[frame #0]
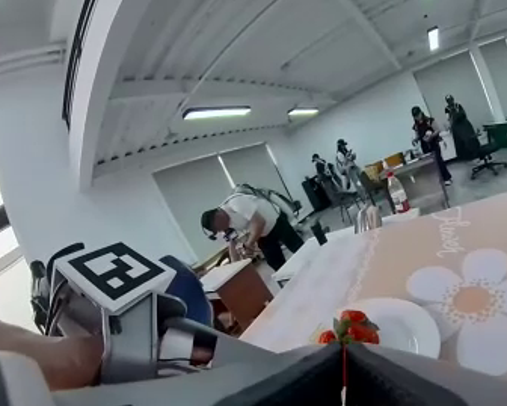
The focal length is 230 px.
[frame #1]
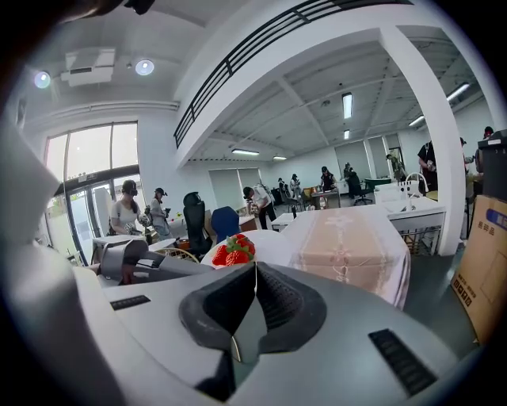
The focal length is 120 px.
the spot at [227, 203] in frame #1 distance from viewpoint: 4.92 m.
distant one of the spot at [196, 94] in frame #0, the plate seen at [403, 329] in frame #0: The spot at [196, 94] in frame #0.
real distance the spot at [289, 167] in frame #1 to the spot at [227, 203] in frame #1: 3.41 m.
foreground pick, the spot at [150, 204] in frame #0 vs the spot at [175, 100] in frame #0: The spot at [175, 100] in frame #0.
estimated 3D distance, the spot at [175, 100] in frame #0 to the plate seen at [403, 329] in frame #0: 3.64 m.
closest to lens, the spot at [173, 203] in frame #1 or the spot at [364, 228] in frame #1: The spot at [364, 228] in frame #1.
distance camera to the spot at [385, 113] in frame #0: 4.25 m.
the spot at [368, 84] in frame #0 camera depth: 4.34 m.
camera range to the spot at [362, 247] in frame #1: 0.35 m.
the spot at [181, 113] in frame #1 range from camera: 3.14 m.
